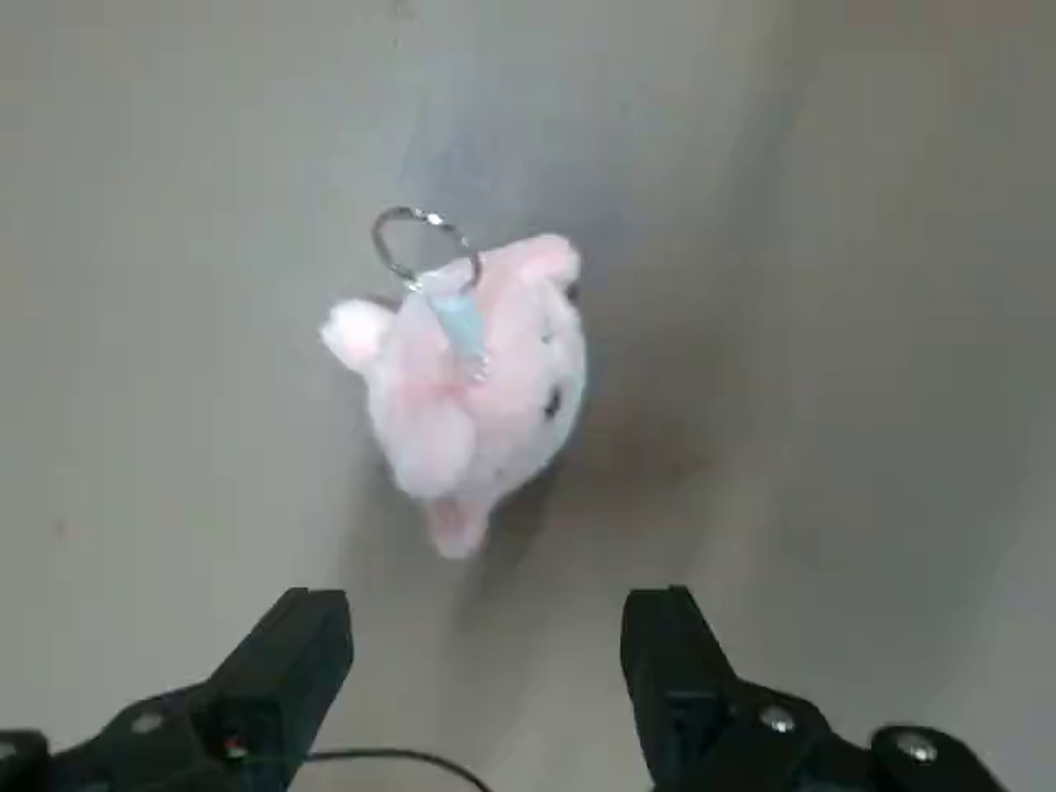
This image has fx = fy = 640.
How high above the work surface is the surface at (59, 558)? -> Around 0 centimetres
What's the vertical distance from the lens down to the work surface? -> Around 26 centimetres
